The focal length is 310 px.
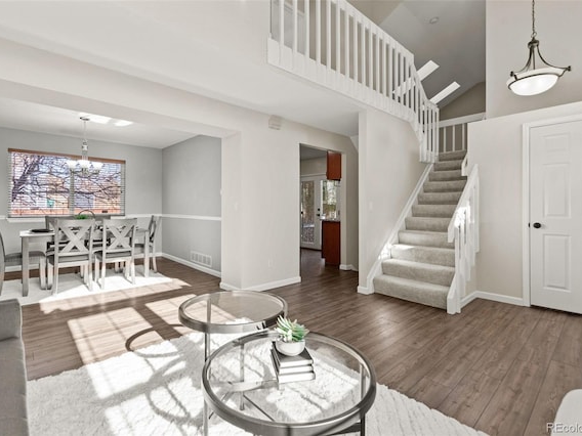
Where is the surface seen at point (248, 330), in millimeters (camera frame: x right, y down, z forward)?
(-234, 616, 1679)

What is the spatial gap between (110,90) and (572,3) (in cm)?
552

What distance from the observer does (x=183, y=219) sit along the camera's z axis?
6.43 m

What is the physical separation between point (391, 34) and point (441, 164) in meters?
2.58

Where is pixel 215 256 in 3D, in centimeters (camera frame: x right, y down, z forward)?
(-132, 68, 535)

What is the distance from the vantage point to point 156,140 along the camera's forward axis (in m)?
6.44

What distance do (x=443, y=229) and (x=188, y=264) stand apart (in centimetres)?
466

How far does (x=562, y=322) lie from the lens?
10.4 ft

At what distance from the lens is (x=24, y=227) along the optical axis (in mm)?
5552

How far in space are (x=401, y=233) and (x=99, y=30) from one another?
432 cm

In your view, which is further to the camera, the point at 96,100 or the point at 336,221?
the point at 336,221

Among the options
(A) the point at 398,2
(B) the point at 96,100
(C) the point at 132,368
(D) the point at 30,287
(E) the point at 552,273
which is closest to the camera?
(C) the point at 132,368

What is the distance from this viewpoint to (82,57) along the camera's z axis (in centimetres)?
259

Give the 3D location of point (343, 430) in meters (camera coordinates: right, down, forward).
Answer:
(0.18, 0.73, 1.06)

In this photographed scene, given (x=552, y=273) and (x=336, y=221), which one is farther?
(x=336, y=221)

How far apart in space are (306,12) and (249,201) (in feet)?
7.39

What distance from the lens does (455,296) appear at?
11.3 feet

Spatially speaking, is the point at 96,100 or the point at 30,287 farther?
the point at 30,287

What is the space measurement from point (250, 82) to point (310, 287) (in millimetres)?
2848

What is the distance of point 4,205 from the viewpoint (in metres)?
5.36

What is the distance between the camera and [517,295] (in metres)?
3.81

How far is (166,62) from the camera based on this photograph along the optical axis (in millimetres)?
2705

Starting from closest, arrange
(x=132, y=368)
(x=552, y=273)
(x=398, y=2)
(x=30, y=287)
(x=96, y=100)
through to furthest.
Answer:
(x=132, y=368) → (x=96, y=100) → (x=552, y=273) → (x=30, y=287) → (x=398, y=2)
